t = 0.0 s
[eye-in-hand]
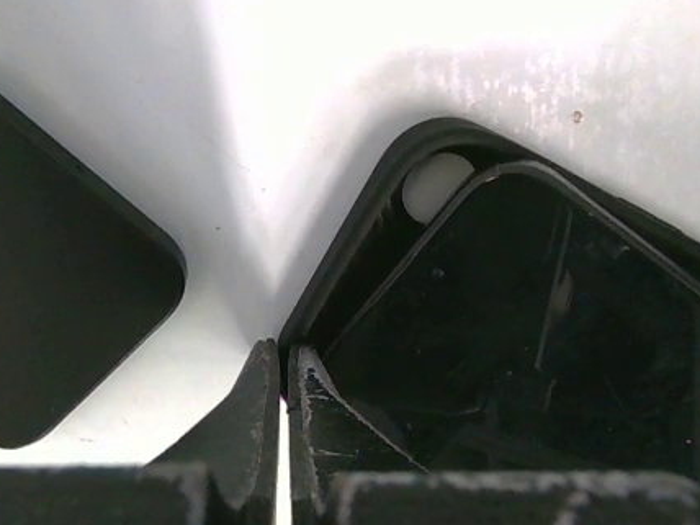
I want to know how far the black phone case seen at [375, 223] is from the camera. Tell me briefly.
Roughly 0.136 m from the viewpoint.
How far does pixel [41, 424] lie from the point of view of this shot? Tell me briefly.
Estimated at 0.147 m.
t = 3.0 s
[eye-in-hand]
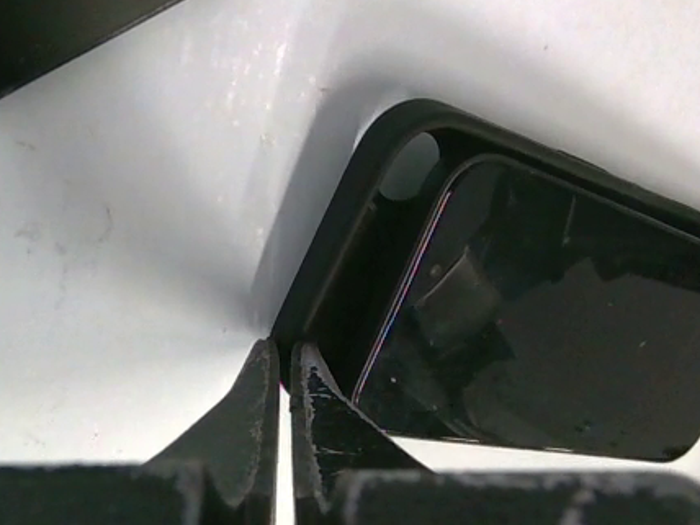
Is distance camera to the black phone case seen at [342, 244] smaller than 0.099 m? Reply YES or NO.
NO
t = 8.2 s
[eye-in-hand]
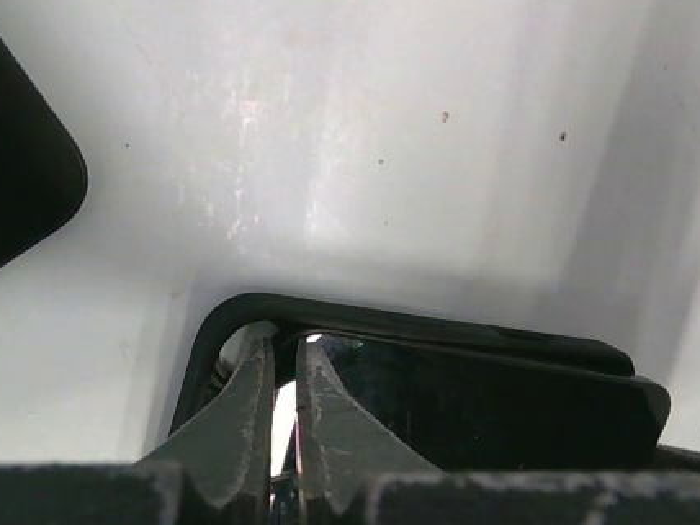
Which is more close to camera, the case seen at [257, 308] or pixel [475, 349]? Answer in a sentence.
That's the case seen at [257, 308].
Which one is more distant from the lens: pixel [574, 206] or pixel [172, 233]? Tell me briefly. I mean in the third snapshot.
Looks like pixel [574, 206].
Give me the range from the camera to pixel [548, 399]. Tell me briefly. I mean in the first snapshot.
Maybe 0.154 m.
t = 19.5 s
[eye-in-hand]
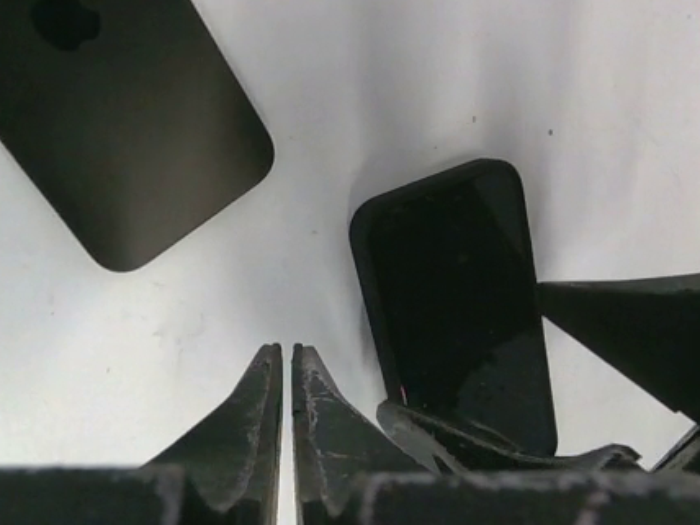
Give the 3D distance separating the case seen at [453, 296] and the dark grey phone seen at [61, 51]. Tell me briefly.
Just about 0.167 m.
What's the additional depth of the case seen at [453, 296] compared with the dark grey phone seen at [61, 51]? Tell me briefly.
About 0.080 m.
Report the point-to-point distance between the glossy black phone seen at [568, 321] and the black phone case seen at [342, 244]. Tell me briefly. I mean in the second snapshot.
Looks like 0.065 m.
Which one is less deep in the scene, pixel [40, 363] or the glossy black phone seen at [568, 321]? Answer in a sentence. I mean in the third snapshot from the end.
I'd say pixel [40, 363].
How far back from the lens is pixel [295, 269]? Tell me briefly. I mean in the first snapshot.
Close to 0.143 m.
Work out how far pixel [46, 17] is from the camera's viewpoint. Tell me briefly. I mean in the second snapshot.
Approximately 0.102 m.
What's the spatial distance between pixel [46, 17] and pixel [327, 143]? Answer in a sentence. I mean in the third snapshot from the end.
They're about 0.060 m apart.
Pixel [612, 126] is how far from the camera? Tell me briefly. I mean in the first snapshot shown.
Depth: 0.138 m.
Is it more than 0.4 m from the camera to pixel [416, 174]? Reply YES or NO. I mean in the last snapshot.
NO
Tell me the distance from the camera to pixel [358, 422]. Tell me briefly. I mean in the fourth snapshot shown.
Estimated at 0.097 m.
